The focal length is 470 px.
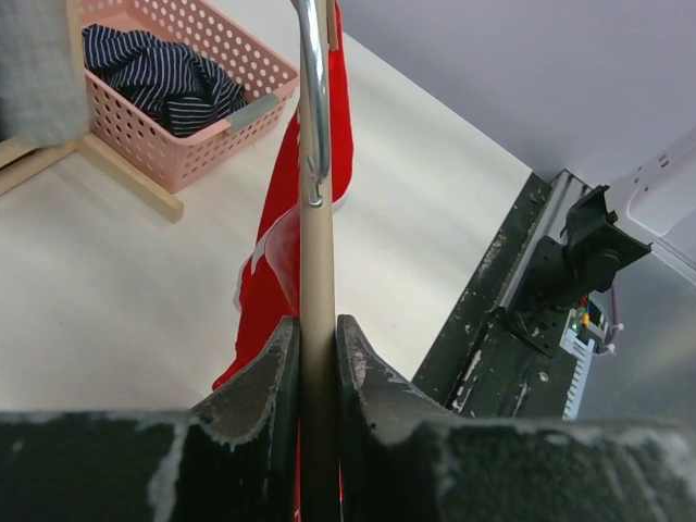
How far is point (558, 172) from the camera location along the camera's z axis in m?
0.838

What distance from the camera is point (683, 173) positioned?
43.9 centimetres

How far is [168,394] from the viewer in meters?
0.373

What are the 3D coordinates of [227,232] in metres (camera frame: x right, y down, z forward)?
(-0.126, -0.030, 0.485)

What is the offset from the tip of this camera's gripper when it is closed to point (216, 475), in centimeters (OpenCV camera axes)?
(-0.4, 0.3, -10.1)

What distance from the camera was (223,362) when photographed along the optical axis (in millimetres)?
406

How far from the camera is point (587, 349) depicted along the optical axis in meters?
0.589

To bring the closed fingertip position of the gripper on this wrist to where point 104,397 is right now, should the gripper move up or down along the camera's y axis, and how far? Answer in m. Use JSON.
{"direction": "down", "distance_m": 0.087}

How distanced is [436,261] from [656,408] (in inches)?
12.41

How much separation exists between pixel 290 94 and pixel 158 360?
32.7 centimetres

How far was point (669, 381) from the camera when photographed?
61.5 cm

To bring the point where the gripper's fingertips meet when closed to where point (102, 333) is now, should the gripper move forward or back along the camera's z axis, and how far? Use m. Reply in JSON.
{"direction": "forward", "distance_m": 0.230}

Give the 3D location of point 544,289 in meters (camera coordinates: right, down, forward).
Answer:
(0.240, 0.035, 0.587)

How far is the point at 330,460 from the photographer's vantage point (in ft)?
0.363

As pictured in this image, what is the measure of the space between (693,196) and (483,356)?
0.816 ft

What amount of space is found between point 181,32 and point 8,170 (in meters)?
0.302

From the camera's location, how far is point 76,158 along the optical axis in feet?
1.523

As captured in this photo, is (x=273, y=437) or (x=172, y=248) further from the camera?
(x=172, y=248)

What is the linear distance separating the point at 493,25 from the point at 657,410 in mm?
600

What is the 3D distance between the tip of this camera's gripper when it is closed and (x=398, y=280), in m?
0.397

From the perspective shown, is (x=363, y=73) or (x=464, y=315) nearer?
(x=464, y=315)

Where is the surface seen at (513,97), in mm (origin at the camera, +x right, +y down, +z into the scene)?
(279, -276, 805)

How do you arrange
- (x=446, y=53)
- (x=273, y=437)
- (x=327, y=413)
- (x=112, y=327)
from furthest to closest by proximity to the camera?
(x=446, y=53) > (x=112, y=327) > (x=327, y=413) > (x=273, y=437)

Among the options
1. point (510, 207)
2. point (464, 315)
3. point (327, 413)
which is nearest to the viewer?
point (327, 413)

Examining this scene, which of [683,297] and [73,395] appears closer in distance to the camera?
[73,395]

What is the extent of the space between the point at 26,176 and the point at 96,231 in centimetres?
8.4

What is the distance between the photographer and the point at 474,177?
720 millimetres
